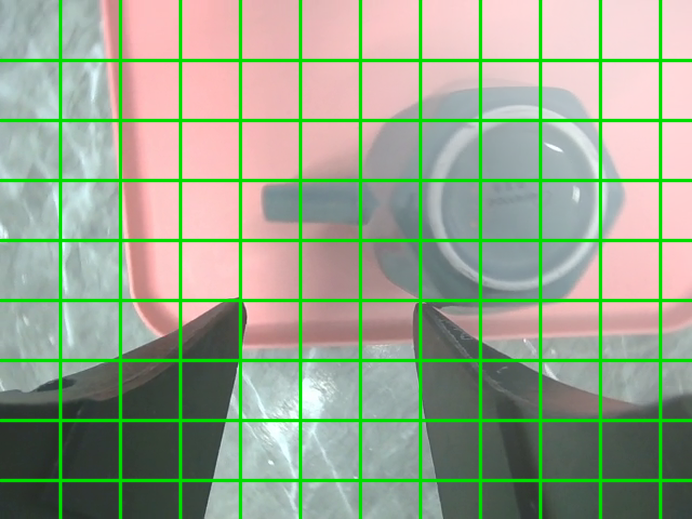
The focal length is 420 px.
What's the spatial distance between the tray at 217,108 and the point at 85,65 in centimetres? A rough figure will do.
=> About 7 centimeters.
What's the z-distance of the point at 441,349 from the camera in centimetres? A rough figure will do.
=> I'd say 11 centimeters.
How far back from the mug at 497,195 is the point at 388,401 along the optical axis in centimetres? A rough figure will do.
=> 12 centimeters behind.
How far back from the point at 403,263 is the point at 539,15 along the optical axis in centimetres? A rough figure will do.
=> My estimate is 8 centimeters.
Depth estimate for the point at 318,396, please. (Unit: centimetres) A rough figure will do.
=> Somewhere near 23 centimeters.
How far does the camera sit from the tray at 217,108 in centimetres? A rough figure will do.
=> Roughly 21 centimeters.
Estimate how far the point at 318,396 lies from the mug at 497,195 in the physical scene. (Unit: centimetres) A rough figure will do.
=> Straight line: 16 centimeters.
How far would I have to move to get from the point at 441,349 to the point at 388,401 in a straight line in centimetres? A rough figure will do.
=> It's about 14 centimeters.
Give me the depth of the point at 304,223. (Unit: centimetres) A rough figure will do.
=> Approximately 22 centimeters.
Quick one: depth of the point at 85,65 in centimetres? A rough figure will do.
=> Approximately 21 centimeters.
